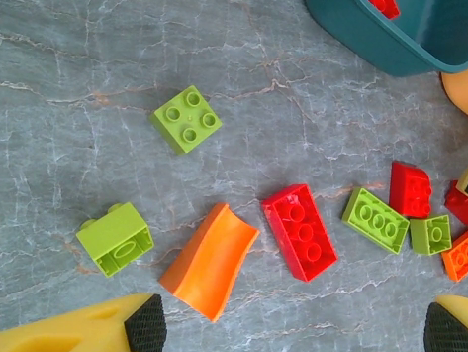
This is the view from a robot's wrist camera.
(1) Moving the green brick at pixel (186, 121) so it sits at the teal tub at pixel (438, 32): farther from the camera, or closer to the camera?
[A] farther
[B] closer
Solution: A
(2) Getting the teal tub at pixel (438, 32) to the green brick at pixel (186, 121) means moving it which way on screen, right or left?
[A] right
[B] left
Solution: B
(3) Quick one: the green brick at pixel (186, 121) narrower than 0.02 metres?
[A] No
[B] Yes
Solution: A
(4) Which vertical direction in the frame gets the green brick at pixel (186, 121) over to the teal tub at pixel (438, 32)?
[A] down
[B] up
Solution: B
